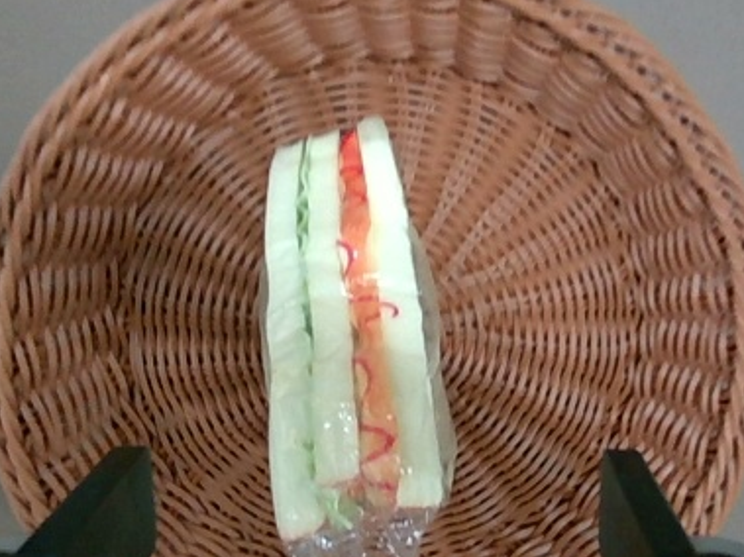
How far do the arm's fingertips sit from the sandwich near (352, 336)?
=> 60mm
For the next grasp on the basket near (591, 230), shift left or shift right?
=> right
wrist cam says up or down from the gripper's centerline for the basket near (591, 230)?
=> up
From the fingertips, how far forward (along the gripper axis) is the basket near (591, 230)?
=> 161mm
